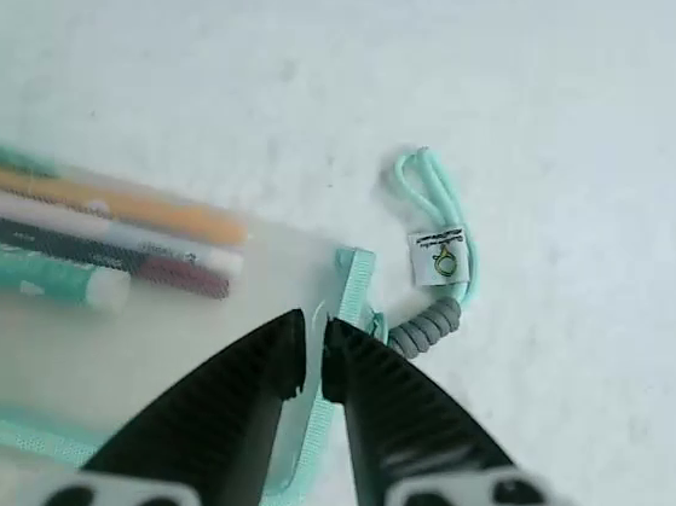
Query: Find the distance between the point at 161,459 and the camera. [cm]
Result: 8.5 centimetres
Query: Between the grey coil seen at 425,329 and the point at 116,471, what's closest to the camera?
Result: the point at 116,471
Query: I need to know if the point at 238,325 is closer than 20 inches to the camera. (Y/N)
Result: Y
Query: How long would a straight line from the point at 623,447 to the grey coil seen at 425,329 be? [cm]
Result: 11.4 centimetres
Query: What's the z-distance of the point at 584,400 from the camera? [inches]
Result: 10.6 inches
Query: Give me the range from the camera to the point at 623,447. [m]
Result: 0.265 metres
